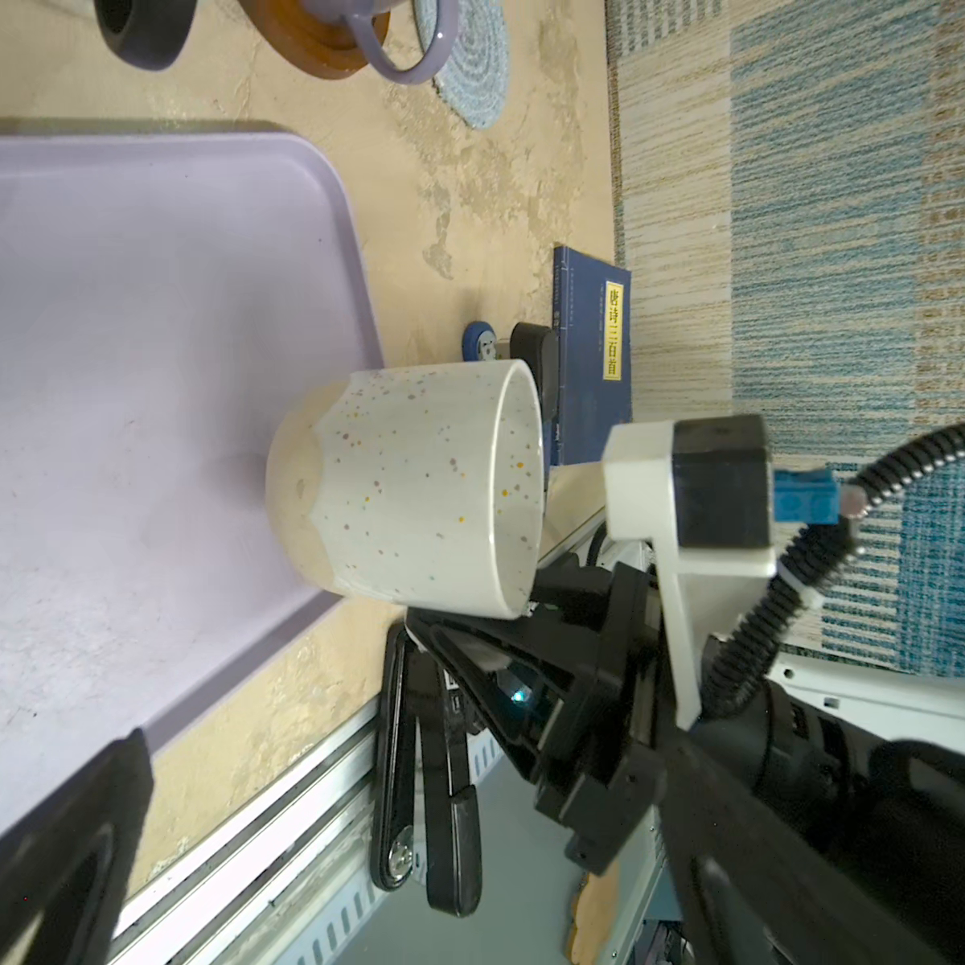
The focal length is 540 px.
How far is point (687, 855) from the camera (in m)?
0.089
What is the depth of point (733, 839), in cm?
7.8
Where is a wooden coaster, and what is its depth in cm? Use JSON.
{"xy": [317, 45], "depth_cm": 26.8}
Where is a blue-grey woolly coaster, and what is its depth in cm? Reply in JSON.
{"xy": [472, 78], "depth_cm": 37.4}
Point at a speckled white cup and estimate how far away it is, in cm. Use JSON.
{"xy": [403, 460], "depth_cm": 17.6}
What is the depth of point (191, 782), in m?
0.251
